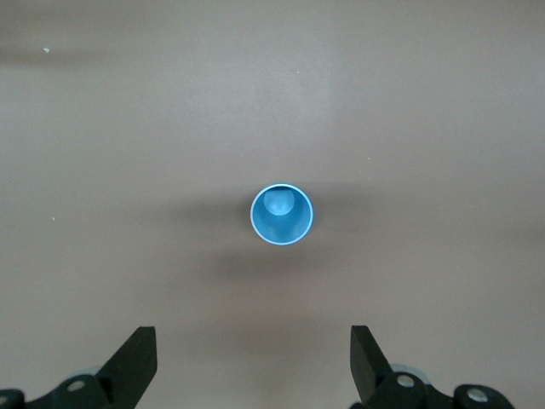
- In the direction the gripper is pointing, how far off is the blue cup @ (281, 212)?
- 14 inches
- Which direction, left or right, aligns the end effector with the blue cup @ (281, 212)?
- right
